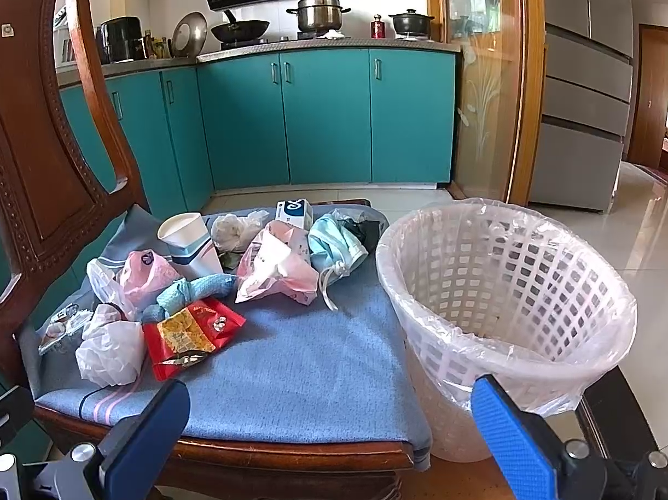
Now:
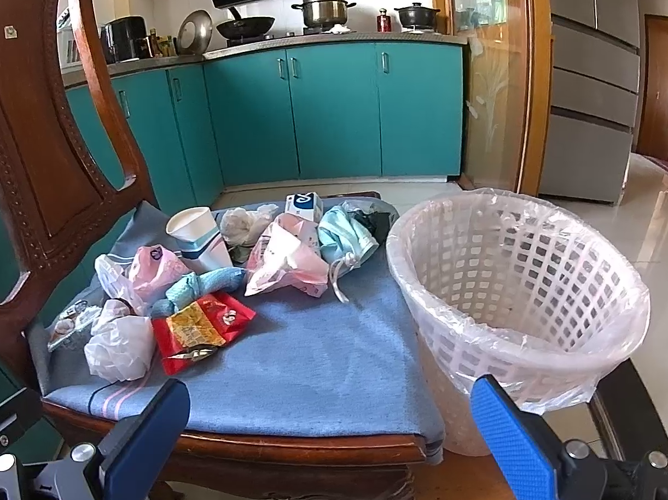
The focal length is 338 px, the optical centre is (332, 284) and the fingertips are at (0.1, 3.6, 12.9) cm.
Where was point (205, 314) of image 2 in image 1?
[196, 320]
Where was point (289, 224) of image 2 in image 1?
[280, 231]
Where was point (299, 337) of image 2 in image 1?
[289, 345]
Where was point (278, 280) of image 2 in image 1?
[268, 287]
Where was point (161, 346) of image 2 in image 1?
[151, 352]
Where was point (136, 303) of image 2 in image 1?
[127, 308]
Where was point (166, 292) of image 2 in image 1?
[157, 297]
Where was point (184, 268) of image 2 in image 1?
[175, 274]
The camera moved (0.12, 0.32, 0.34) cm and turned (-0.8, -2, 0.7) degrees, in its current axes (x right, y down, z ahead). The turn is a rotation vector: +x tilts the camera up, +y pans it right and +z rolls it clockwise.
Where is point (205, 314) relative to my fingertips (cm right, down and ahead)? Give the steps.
Same point in image 1: (196, 320)
Lens distortion: small
Without the rotation = (196, 320) rotated by (0.8, 2, -0.7) degrees = (210, 316)
Parallax in x = 210 - 205 = 5 px, too small to triangulate
Depth ≈ 29.3 cm
Right of the camera ≈ -11.6 cm
Down from the camera ≈ 2.7 cm
From the fingertips = (right, down, depth) - fingertips = (-11.6, 2.7, 29.3) - (0.1, 3.6, 12.9) = (-11.7, -0.9, 16.4) cm
Between the fingers? no
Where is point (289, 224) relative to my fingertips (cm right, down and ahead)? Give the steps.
Same point in image 1: (280, 231)
Lens distortion: small
Without the rotation = (280, 231) rotated by (0.8, 2, -0.7) degrees = (291, 227)
Parallax in y = 227 - 224 = 3 px, too small to triangulate
Depth ≈ 37.1 cm
Right of the camera = (x - centre x) · depth / focal length = (289 - 332) · 37.1 / 338 = -4.7 cm
Down from the camera = (y - centre y) · depth / focal length = (224 - 284) · 37.1 / 338 = -6.6 cm
From the fingertips = (right, down, depth) - fingertips = (-4.7, -6.6, 37.1) - (0.1, 3.6, 12.9) = (-4.8, -10.2, 24.2) cm
Between the fingers? no
